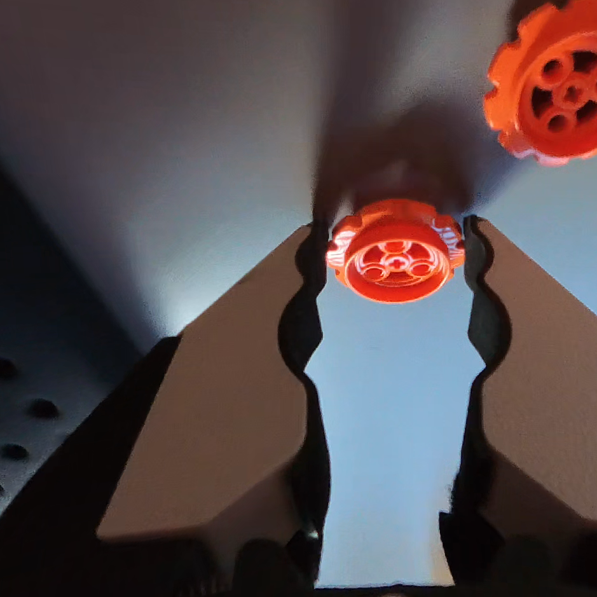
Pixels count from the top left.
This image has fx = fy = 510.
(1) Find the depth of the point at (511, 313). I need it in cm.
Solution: ~9.2 centimeters
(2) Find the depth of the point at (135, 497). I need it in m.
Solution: ~0.074 meters
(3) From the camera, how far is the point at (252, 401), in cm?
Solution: ~8.4 centimeters
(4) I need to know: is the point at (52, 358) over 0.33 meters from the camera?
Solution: no
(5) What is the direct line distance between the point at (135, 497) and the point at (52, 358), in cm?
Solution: ~11.5 centimeters
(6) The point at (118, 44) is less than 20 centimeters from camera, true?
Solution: yes
